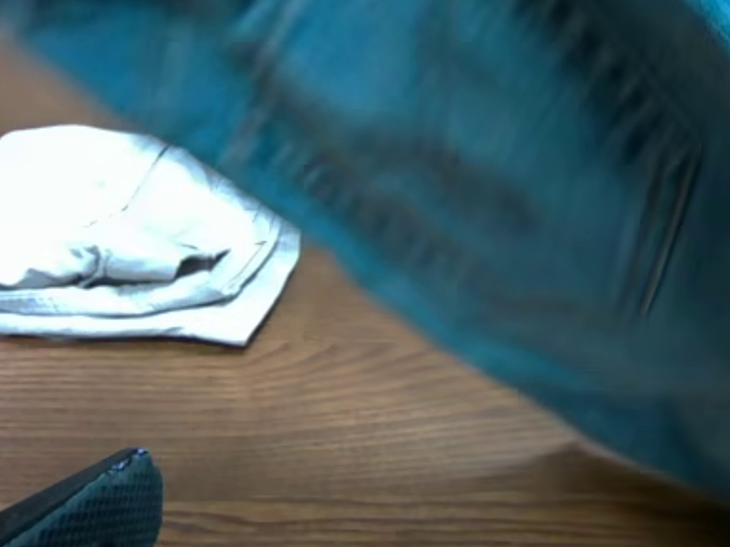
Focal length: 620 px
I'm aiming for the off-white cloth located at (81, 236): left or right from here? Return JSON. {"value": "left"}
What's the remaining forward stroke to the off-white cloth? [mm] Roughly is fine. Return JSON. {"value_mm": 301}
